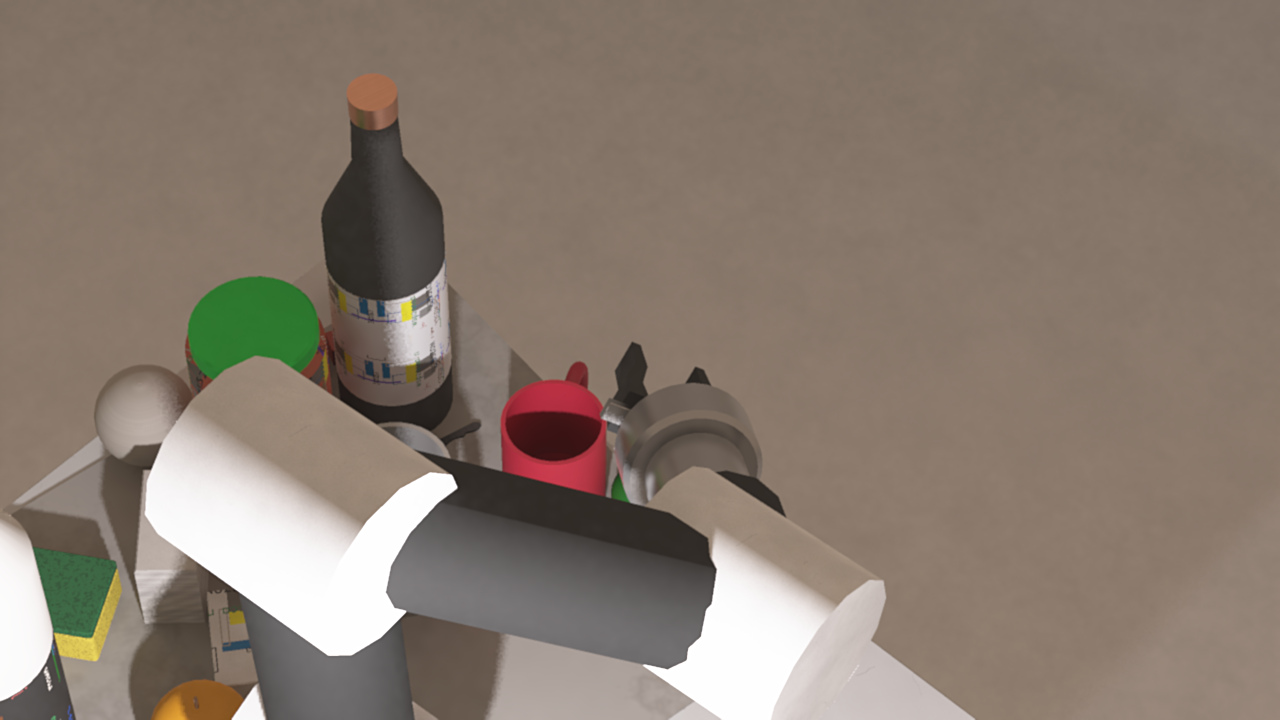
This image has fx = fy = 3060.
Input: Camera-to-surface at (785, 406) range in meters? Answer in a sentence.
Output: The range from the camera to the surface at (785, 406) is 3.06 m.
Input: Camera distance of the mug at (556, 433) in meters? Answer in a sentence.
Output: The range from the camera to the mug at (556, 433) is 2.00 m.
Input: Along the viewing direction, how far away is the ball at (139, 411) in meters? Answer in a sentence.
Output: The estimated depth of the ball at (139, 411) from the camera is 1.96 m.
Input: Checking: how far is the bottle at (387, 272) from my camera right now in meters? Answer in a sentence.
Output: Relative to the camera, the bottle at (387, 272) sits at a depth of 1.89 m.
Input: Of the two, the surface at (794, 248) and the surface at (177, 648), which one is farther back? Answer in a sentence.
Output: Measured from the camera, the farther of the surface at (794, 248) and the surface at (177, 648) is the surface at (794, 248).
